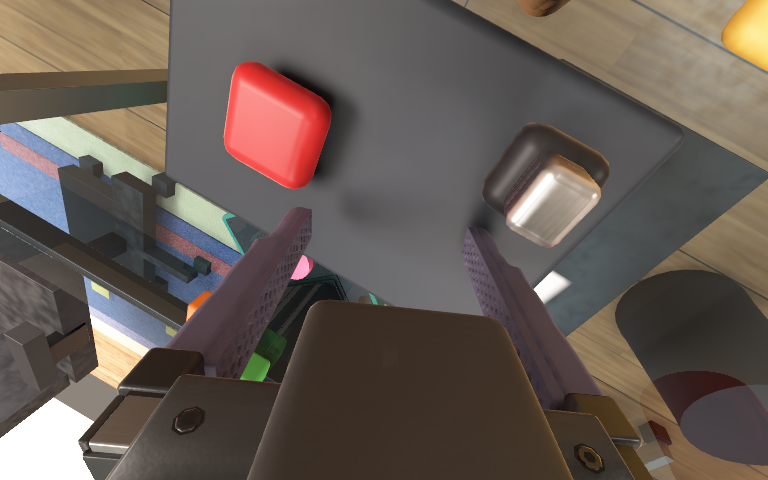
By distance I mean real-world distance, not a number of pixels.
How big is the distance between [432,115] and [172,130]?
0.159 m

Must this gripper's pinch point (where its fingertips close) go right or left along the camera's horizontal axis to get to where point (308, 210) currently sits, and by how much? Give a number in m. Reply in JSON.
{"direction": "left", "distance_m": 0.040}

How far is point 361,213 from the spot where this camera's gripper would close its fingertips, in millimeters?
24

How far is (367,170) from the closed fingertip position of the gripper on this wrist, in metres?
0.035

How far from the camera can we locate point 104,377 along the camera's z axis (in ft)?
8.336

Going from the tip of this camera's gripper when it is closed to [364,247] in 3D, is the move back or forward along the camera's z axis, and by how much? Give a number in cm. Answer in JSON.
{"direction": "forward", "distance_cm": 2.6}

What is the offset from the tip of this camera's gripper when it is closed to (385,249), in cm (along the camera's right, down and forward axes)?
(-0.1, 1.0, 2.2)

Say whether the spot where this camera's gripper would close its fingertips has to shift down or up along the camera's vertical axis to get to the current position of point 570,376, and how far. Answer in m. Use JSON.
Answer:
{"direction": "down", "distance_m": 0.039}

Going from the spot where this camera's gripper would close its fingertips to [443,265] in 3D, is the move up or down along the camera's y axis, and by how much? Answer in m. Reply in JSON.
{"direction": "down", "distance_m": 0.019}

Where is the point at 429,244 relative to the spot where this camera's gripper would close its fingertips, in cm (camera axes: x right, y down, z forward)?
(2.3, 0.7, 1.2)

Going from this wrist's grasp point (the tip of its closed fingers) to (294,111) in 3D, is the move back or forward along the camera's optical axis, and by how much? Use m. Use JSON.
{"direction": "back", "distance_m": 0.027}

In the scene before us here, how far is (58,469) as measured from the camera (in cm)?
283.6

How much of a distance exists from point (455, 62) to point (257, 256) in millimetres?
113

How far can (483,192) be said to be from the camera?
9.1cm

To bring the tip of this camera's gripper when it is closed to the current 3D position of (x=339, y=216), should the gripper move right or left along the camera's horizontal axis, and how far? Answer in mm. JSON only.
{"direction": "left", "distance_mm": 29}

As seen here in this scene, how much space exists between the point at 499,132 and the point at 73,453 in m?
4.508

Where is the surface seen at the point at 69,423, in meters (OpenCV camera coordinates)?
(-3.023, 1.764, 3.082)

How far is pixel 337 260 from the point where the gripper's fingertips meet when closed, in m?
0.052

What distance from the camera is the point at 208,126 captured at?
0.612 feet

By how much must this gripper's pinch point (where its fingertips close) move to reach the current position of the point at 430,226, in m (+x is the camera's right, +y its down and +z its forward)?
(0.023, -0.003, 0.007)
